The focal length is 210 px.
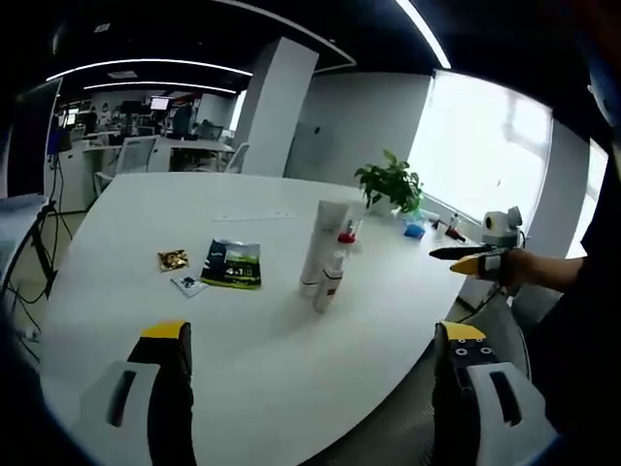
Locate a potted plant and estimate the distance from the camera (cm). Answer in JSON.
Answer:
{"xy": [393, 183], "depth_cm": 101.0}

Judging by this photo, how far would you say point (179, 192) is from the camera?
650 millimetres

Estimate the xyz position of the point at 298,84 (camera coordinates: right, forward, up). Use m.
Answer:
(-0.248, 2.585, 2.297)

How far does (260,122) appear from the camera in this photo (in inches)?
102.92

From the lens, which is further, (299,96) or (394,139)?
(299,96)

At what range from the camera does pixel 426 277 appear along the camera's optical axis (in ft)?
1.933

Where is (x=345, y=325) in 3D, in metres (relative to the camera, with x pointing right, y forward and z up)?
(0.056, 0.337, -0.165)

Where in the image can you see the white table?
[146,320]

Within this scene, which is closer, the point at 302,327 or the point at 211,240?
the point at 302,327

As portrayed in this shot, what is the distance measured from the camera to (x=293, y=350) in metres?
0.264

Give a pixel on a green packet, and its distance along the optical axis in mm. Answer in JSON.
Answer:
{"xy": [233, 264], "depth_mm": 396}

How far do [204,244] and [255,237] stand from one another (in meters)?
0.142

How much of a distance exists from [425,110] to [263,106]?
2.256m

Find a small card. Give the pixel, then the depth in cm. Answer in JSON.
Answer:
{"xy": [189, 283], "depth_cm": 31.0}

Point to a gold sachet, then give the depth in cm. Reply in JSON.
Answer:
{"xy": [173, 259], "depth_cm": 34.5}

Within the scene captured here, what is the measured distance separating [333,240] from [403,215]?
0.927 meters

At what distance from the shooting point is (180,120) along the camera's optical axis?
3106mm

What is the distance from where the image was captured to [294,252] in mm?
515

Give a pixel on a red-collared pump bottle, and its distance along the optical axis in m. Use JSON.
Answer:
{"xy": [345, 233], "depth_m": 0.363}

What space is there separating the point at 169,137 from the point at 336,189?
286.9 cm

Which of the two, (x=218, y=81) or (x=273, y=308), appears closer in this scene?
(x=273, y=308)

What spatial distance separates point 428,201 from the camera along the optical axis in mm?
2255

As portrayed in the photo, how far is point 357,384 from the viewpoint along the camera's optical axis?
22.9cm
